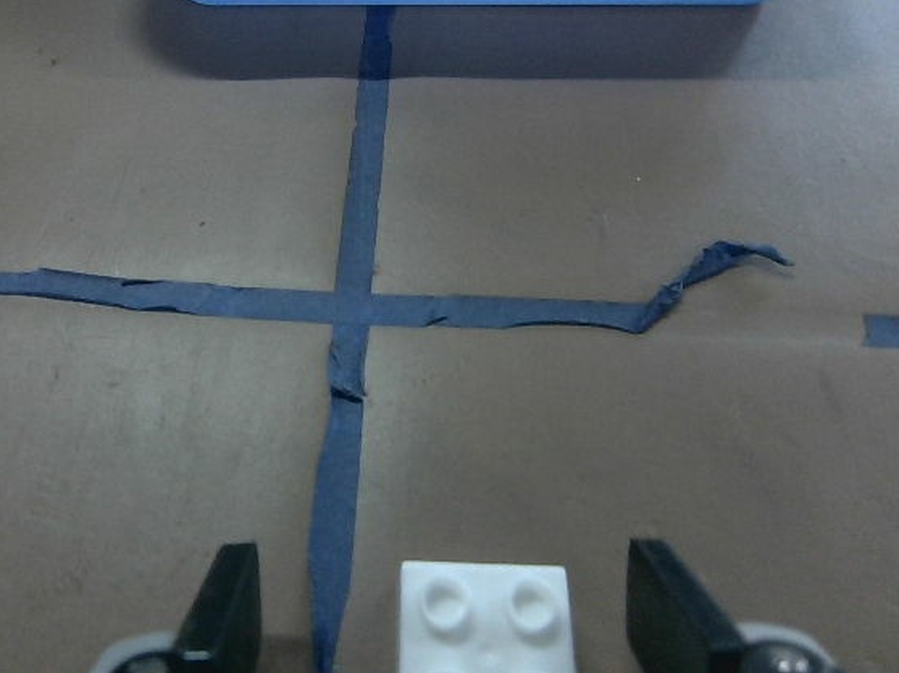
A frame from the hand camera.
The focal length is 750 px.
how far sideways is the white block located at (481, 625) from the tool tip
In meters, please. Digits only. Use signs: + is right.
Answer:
0.006
